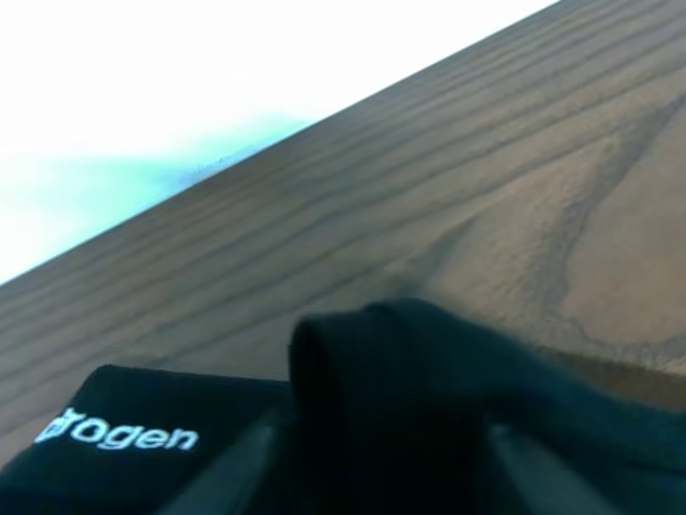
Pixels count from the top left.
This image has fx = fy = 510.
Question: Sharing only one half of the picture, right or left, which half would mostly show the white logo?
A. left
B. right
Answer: A

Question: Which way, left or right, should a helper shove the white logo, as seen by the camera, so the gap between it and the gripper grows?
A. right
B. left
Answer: B

